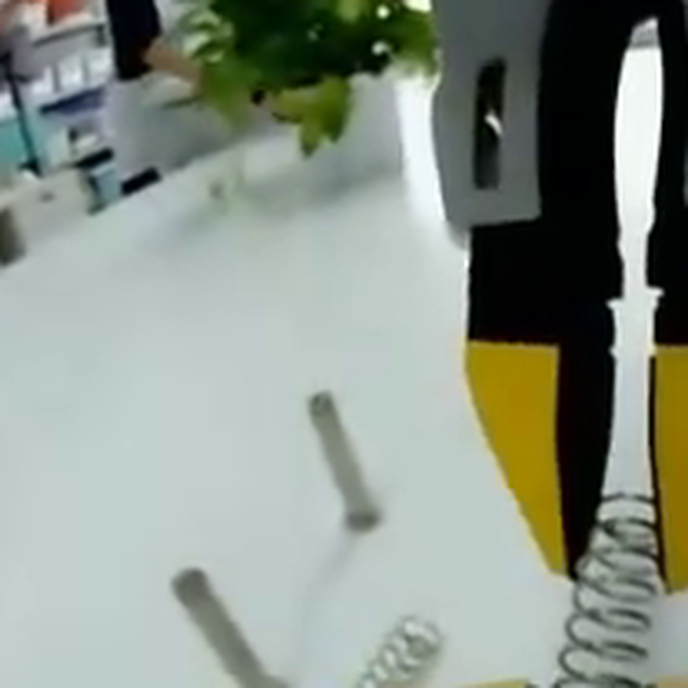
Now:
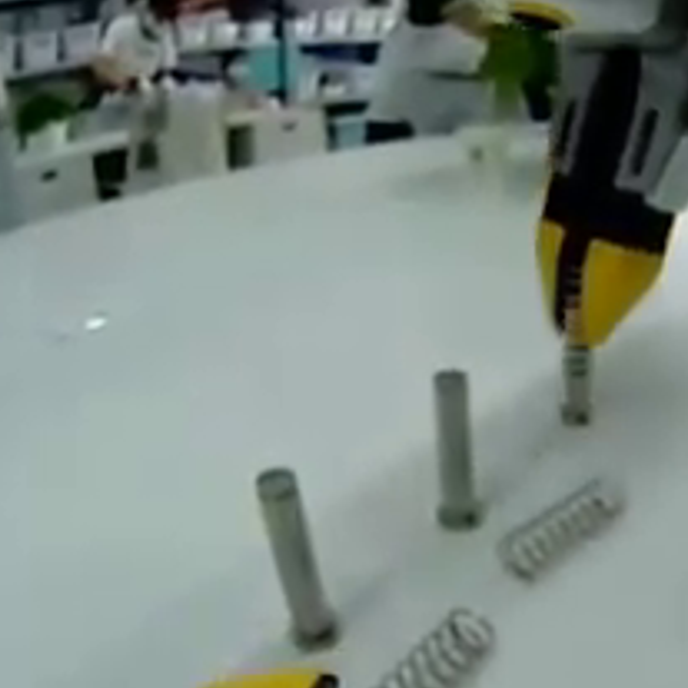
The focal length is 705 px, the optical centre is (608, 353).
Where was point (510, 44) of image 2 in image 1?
[224, 66]
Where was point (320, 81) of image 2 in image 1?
[70, 137]
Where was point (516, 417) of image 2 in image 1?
[299, 519]
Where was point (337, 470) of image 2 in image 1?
[132, 654]
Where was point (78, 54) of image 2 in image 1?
out of view
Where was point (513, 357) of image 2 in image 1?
[282, 434]
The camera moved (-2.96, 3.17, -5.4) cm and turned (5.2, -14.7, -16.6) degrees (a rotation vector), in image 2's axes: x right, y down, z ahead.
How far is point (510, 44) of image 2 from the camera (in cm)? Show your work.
In image 1: (224, 66)
Lens distortion: too large to triangulate
Estimated depth ≈ 86.0 cm
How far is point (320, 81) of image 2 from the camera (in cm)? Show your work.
In image 1: (70, 137)
Lens distortion: too large to triangulate
Estimated depth ≈ 420.7 cm
